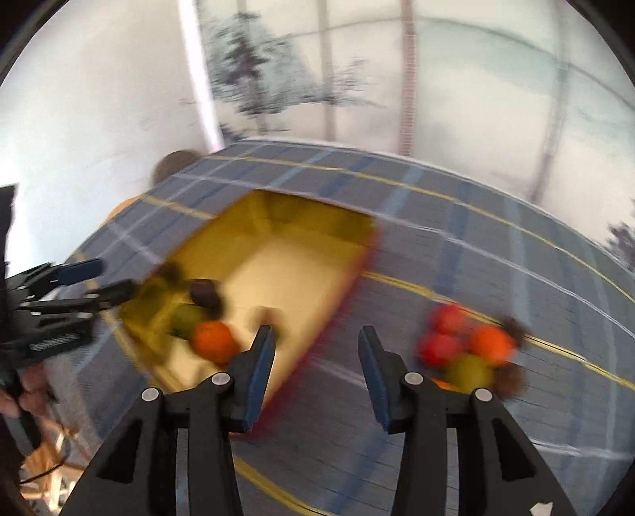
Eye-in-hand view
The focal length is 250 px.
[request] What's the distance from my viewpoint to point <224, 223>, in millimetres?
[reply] I'd estimate 281 mm.
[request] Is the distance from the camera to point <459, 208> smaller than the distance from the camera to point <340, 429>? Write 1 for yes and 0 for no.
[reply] 0
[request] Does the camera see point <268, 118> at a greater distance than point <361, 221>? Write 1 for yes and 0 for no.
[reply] 1
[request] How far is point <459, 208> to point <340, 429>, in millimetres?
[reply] 349 mm
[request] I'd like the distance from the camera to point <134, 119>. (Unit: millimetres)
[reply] The depth is 1063 mm.
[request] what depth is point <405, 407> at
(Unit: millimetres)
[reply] 62 mm.
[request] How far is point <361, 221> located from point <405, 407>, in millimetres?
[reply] I'd say 211 mm.
